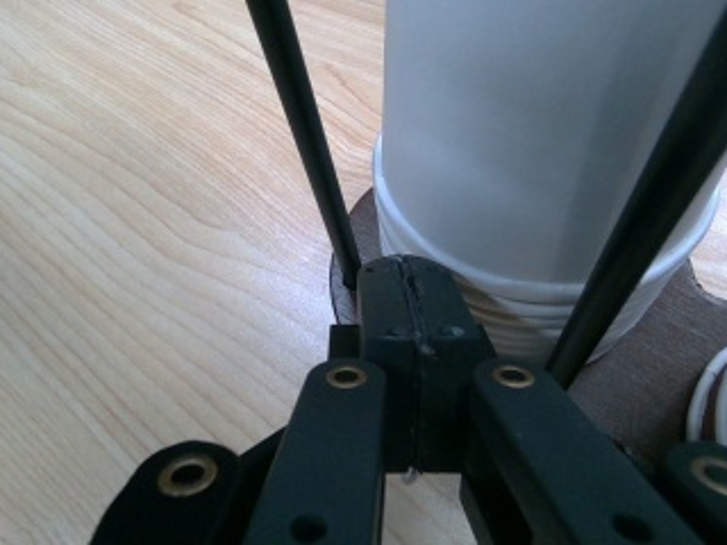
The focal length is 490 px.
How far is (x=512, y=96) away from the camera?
70 millimetres

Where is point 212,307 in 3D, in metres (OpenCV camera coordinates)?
(-0.051, 0.012, 0.167)

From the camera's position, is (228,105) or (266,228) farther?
(228,105)

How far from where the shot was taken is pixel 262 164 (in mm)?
202

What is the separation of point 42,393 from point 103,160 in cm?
10.6

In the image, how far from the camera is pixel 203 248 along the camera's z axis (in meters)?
0.18

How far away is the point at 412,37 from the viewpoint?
3.02 inches

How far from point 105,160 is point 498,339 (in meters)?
0.19

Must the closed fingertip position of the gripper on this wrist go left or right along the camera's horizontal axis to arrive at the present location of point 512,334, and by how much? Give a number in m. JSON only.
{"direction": "right", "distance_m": 0.021}

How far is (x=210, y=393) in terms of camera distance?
0.15 meters

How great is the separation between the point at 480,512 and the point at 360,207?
11.7 centimetres

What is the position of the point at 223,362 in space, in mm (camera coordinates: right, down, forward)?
(-44, 28, 156)

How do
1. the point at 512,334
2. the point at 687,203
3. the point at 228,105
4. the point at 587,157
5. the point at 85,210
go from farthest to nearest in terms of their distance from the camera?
the point at 228,105 → the point at 85,210 → the point at 512,334 → the point at 587,157 → the point at 687,203

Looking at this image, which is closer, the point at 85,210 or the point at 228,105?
the point at 85,210

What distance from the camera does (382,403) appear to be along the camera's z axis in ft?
0.21

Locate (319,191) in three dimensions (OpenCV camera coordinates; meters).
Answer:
(-0.010, -0.019, 0.115)

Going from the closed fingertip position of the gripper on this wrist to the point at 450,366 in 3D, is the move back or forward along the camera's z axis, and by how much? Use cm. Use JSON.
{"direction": "back", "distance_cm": 3.7}

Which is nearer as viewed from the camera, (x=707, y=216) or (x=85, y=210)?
(x=707, y=216)

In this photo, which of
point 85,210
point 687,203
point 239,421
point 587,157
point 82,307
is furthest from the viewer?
point 85,210

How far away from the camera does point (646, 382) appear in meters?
0.13

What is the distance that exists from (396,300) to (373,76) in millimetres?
168

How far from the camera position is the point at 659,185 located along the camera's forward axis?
49 millimetres

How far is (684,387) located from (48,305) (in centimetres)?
20.2

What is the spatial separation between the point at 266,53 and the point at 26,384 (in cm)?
14.1

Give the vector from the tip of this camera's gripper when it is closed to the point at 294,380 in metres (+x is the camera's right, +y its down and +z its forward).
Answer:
(-0.029, 0.024, 0.037)

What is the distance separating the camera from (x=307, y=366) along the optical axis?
151mm

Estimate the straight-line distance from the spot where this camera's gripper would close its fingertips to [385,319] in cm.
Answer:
3.2
